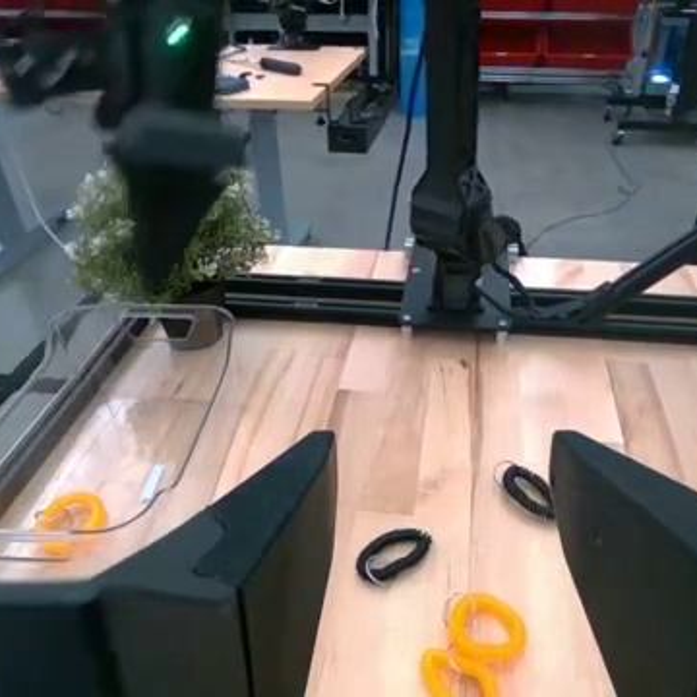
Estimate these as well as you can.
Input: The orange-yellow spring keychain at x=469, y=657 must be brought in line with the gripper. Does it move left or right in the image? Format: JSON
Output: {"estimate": "left"}
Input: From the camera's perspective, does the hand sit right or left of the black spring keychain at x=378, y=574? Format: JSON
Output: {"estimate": "right"}
